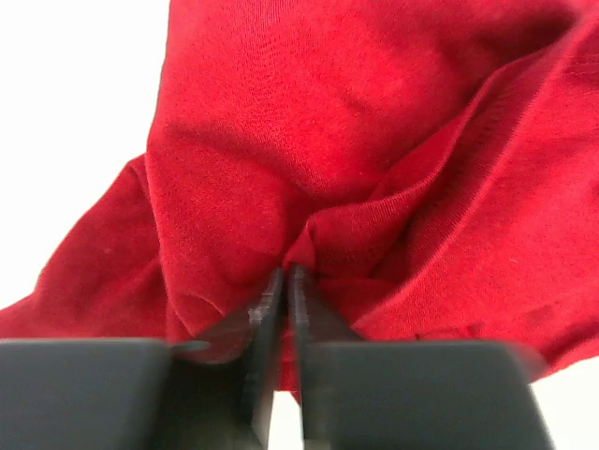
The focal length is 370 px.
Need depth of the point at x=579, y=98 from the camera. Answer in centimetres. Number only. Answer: 11.9
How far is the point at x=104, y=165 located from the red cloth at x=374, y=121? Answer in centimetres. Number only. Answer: 12.4
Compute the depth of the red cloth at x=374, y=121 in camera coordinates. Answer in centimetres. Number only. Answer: 13.3
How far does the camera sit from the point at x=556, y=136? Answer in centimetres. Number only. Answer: 12.4
